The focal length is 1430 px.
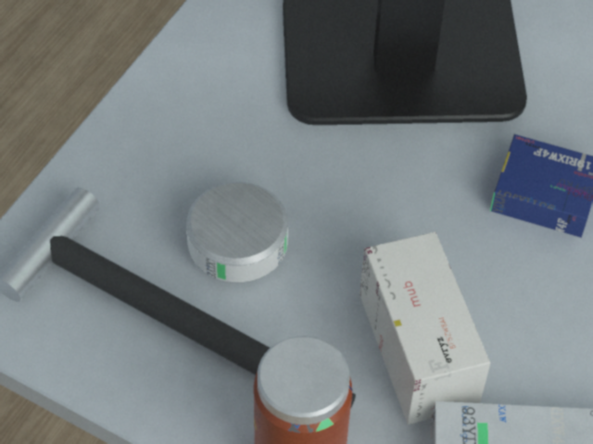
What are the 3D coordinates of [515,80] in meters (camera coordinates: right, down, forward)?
(0.202, -0.130, 1.320)

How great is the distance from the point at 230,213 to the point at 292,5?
0.880ft

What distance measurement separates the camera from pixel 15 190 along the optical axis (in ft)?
7.933

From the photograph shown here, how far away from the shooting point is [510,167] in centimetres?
123.8

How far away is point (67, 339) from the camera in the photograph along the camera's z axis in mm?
1166

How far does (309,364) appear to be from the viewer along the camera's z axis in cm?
99.7

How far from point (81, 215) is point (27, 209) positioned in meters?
0.059

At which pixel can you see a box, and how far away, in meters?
(545, 186), 1.227 meters

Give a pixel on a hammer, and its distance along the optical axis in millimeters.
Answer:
(120, 283), 1169 millimeters

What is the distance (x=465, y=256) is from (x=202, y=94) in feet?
0.950

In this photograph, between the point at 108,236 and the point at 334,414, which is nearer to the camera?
the point at 334,414

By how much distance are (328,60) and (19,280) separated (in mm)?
360

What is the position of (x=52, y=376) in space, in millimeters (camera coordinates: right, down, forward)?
(-195, 124, 1146)

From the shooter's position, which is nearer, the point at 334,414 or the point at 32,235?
the point at 334,414

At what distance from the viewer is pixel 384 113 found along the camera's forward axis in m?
1.295

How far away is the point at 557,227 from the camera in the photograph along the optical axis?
1231mm

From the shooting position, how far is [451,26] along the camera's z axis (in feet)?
4.452

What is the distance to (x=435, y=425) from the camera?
1.090m

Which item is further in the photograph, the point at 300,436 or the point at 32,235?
the point at 32,235
